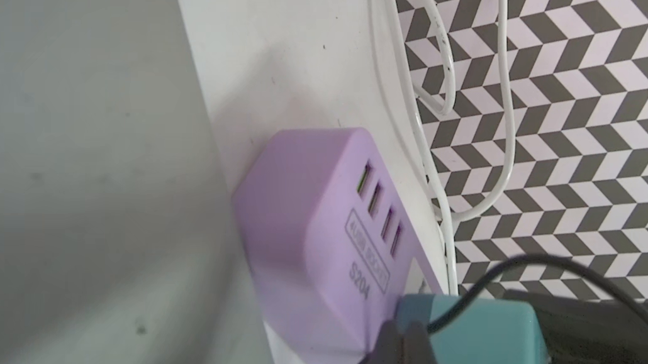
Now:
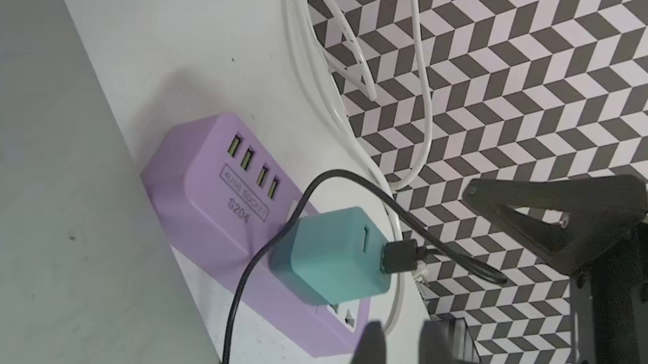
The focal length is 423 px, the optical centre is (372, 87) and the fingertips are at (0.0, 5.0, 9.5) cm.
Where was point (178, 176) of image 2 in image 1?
[294, 227]
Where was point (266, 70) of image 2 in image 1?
[353, 64]
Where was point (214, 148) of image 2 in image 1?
[344, 184]
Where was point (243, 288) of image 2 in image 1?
out of view
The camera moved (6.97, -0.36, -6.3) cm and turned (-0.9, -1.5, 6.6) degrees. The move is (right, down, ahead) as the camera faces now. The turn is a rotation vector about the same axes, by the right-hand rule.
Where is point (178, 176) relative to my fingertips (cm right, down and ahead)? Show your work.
Same point in image 1: (294, 227)
Lens distortion: small
Without the rotation = (294, 227) rotated by (0.9, 1.5, -6.6) degrees = (322, 226)
Disparity in x = 322 - 178 = 144 px
Pixels from centre = 322 - 372 = -50 px
Depth = (focal length * move right - pixels from centre * move ahead) / disparity = (423 * 6.97 - (-50) * (-6.3)) / 144 = (2948.31 - 315) / 144 = 2633.31 / 144 = 18.3 cm
Right of the camera ~ -8.5 cm
Down from the camera ~ 3.6 cm
From the fingertips = (right, down, depth) - fingertips = (-8.5, 3.6, 18.3) - (0.0, 5.0, 9.5) = (-8.5, -1.4, 8.8) cm
Between the fingers? no
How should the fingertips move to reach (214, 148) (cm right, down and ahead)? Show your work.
Same point in image 1: (344, 184)
Lens distortion: small
Without the rotation = (344, 184) rotated by (0.9, 1.5, -6.6) degrees = (366, 179)
Disparity in x = 366 - 214 = 152 px
Pixels from centre = 366 - 372 = -6 px
Depth = (focal length * move right - pixels from centre * move ahead) / disparity = (423 * 6.97 - (-6) * (-6.3)) / 152 = (2948.31 - 37.8) / 152 = 2910.51 / 152 = 19.1 cm
Right of the camera ~ -7.2 cm
Down from the camera ~ 2.6 cm
From the fingertips = (right, down, depth) - fingertips = (-7.2, 2.6, 19.1) - (0.0, 5.0, 9.5) = (-7.2, -2.4, 9.6) cm
Between the fingers? no
